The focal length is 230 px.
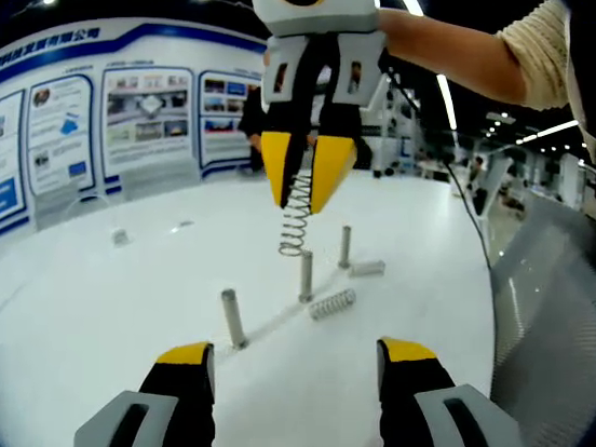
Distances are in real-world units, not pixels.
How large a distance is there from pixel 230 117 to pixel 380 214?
225.1 centimetres

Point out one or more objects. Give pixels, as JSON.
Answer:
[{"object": "grey mesh chair", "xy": [557, 295]}]

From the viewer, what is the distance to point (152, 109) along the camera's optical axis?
157.8cm

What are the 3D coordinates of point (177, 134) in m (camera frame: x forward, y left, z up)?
(1.848, 1.129, 0.863)

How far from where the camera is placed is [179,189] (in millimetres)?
1007

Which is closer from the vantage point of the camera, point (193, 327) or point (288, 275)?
point (193, 327)

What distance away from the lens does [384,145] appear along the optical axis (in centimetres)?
227.3

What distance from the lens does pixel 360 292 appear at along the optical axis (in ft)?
0.834

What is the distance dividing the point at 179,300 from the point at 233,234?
8.27 inches

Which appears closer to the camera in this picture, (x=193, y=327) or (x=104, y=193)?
(x=193, y=327)

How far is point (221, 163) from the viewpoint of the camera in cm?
232.6

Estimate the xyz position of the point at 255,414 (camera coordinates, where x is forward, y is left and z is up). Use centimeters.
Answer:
(11.3, 2.8, -12.8)

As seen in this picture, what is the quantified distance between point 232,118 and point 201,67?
0.700 metres

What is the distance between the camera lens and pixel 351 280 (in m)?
0.280

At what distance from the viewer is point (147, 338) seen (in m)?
0.166

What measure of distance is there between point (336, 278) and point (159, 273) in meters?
0.250

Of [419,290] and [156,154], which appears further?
[156,154]

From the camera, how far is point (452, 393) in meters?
0.049
